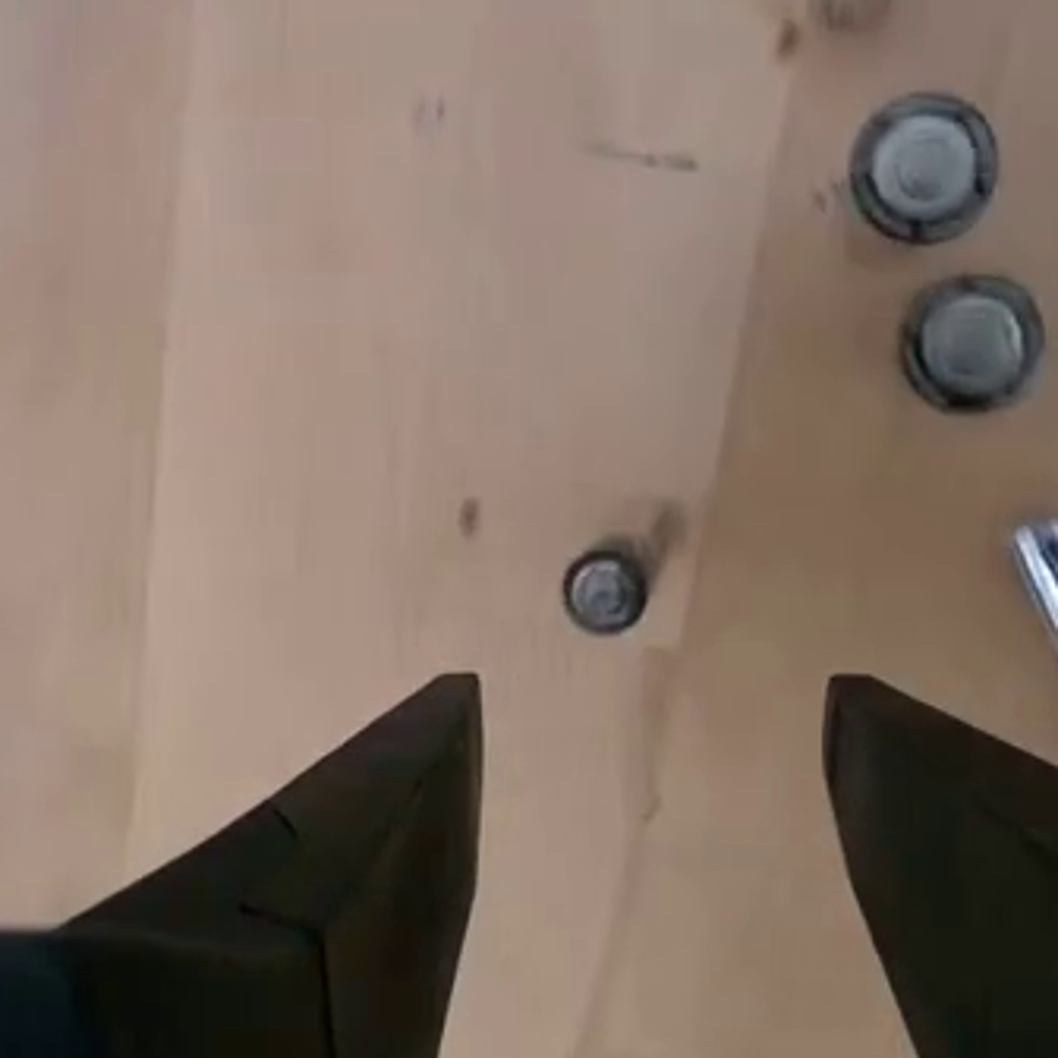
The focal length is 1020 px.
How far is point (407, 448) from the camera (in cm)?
16.2
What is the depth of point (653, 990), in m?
0.171
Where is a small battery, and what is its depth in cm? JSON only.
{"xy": [924, 155], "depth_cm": 9.8}
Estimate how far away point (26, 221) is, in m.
0.166
